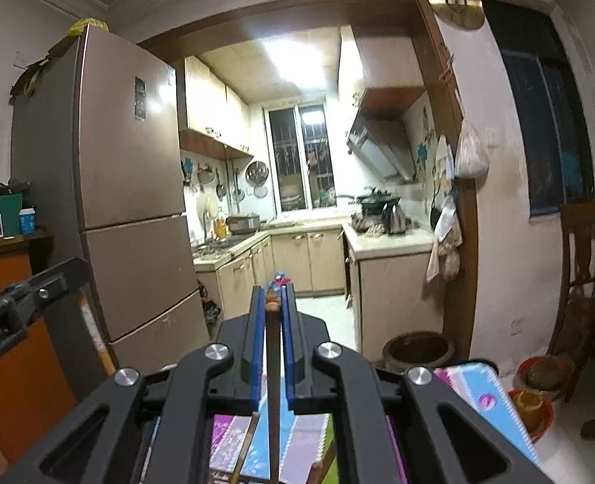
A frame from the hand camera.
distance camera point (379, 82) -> 1.39 m
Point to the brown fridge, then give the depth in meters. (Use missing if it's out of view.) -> (130, 205), 0.86 m
